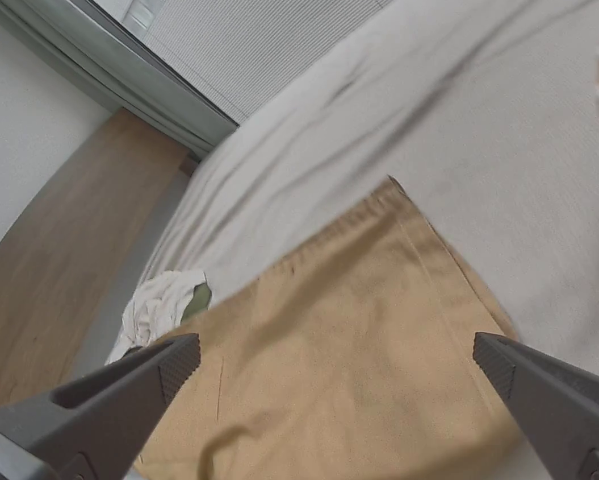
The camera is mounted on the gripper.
3D dist the point at column 346, row 276 to the point at column 399, row 273: 5.5 cm
the point at column 399, row 273 or the point at column 321, row 253 farther away: The point at column 321, row 253
true distance the point at column 365, row 249 to the point at column 521, row 77: 22.1 cm
the point at column 175, row 317 camera range: 49.4 cm
additional distance the point at column 365, row 249 beyond the point at column 409, row 278: 5.1 cm
depth to the point at column 521, row 77: 19.8 cm
Euclidean the point at column 175, row 317–the point at column 321, row 253: 33.6 cm
